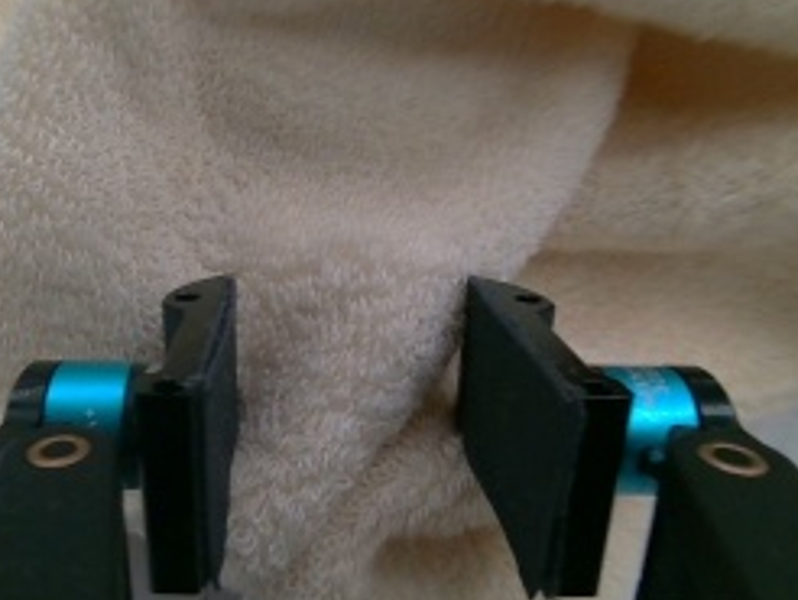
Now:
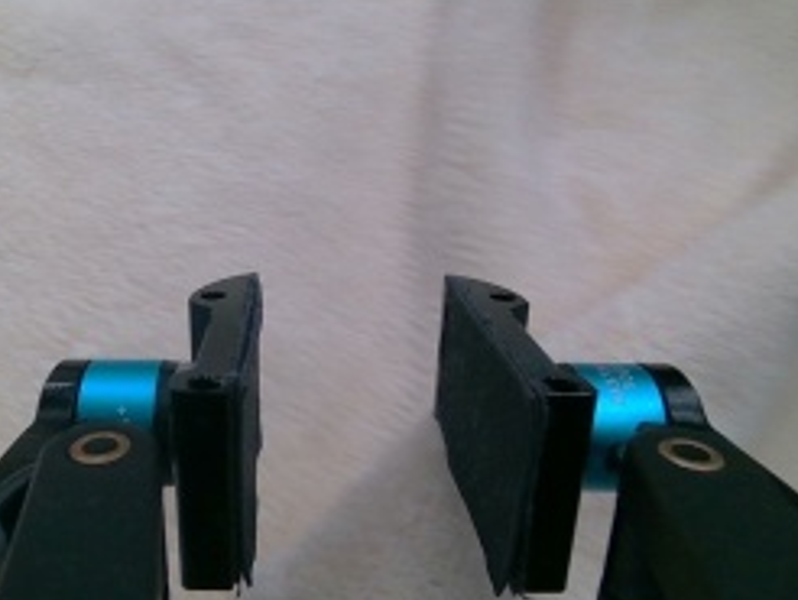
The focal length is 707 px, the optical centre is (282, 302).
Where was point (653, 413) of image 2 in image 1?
on the gripper
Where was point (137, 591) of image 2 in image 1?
on the gripper
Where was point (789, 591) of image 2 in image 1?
on the gripper
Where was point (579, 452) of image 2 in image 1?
on the gripper
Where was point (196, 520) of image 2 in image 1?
on the gripper
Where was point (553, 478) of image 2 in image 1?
on the gripper
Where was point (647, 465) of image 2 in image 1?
on the gripper
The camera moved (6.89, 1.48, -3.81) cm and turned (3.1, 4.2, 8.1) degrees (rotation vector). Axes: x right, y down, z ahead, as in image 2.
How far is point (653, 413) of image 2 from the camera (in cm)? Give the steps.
Same point in image 1: it moves with the camera, so can't triangulate
Depth ≈ 7.9 cm
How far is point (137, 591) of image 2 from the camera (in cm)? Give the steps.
Same point in image 1: it moves with the camera, so can't triangulate
Depth ≈ 5.3 cm
